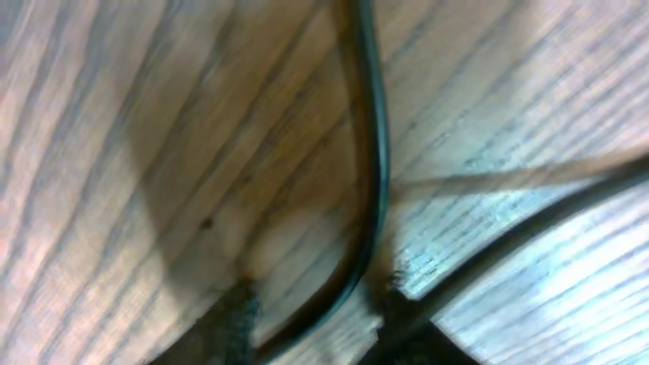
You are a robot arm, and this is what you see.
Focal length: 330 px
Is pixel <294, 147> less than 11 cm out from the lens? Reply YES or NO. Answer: YES
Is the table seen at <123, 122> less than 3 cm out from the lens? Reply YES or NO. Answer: NO
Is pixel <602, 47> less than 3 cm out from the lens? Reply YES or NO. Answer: NO
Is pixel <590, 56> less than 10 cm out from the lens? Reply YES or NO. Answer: YES
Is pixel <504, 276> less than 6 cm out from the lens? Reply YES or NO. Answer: NO
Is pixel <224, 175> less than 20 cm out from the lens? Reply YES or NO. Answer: YES
